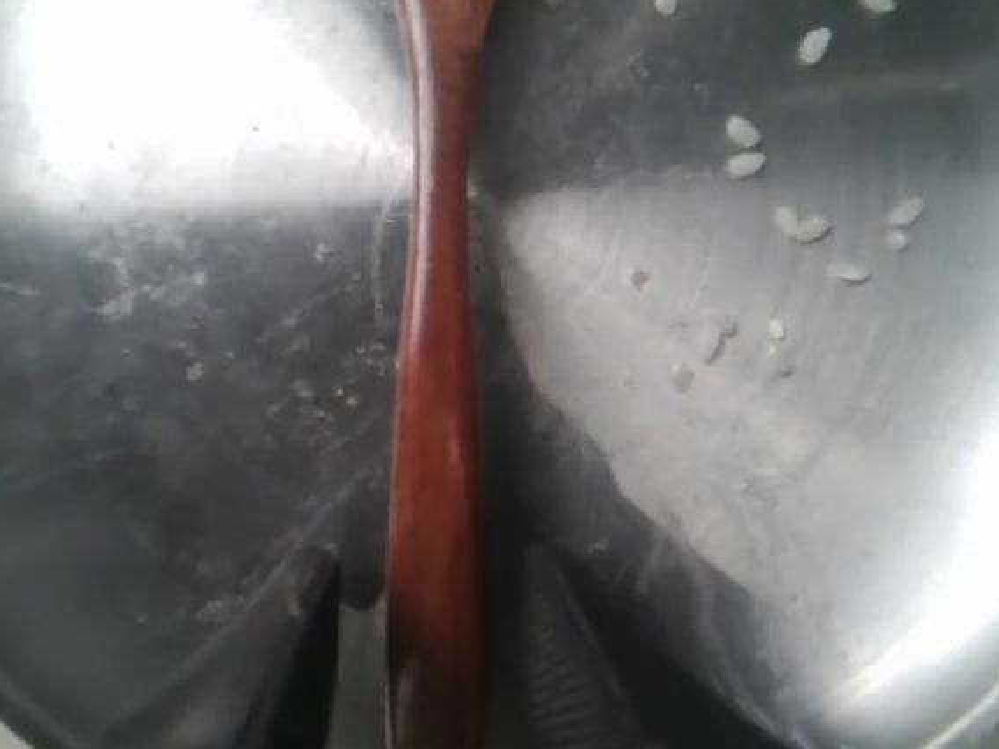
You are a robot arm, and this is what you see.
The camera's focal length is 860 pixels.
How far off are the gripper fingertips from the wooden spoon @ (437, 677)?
Around 0.009 m to the wooden spoon @ (437, 677).
